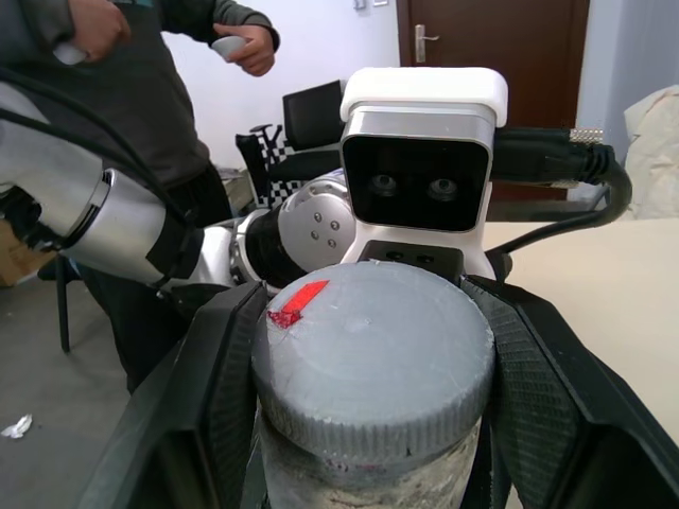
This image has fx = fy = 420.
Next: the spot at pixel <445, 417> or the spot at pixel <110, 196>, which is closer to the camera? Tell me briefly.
The spot at pixel <445, 417> is nearer.

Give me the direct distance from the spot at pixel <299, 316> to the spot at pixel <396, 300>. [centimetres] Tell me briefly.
My estimate is 2.0 centimetres.

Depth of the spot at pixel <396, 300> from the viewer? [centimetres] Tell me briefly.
Depth: 8.5 centimetres.

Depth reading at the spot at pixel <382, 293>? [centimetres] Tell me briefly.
That's 8.7 centimetres.

